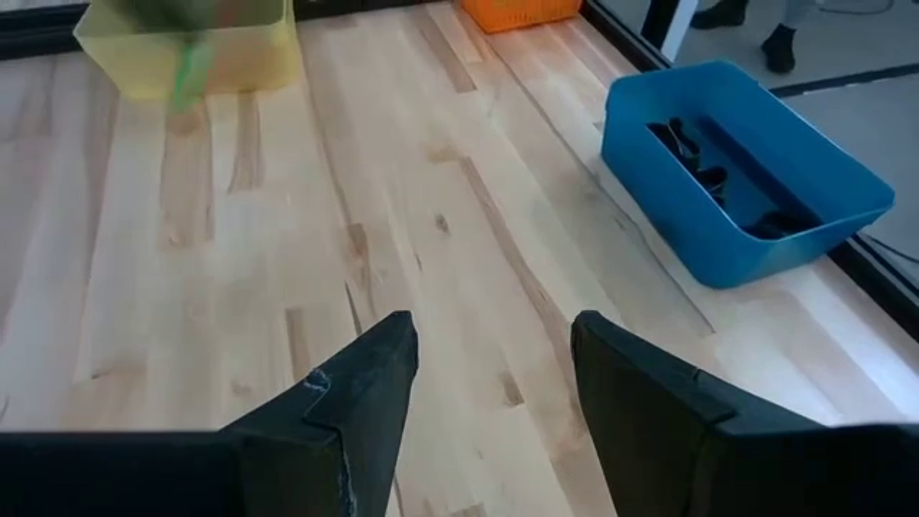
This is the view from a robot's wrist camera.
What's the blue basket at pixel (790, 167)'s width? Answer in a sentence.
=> Edge to edge, the blue basket at pixel (790, 167) spans 190 mm.
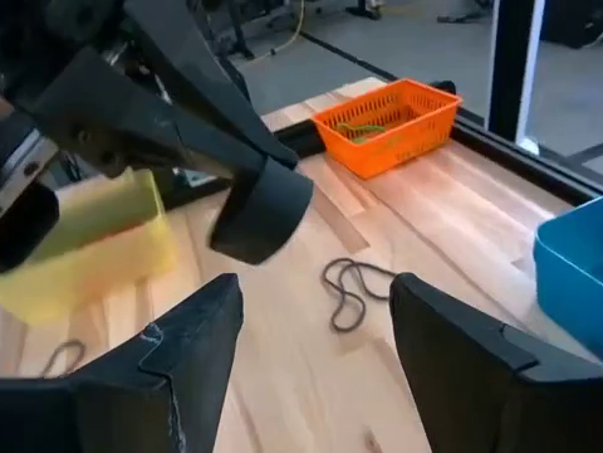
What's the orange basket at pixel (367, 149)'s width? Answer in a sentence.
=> Edge to edge, the orange basket at pixel (367, 149) spans 165 mm.
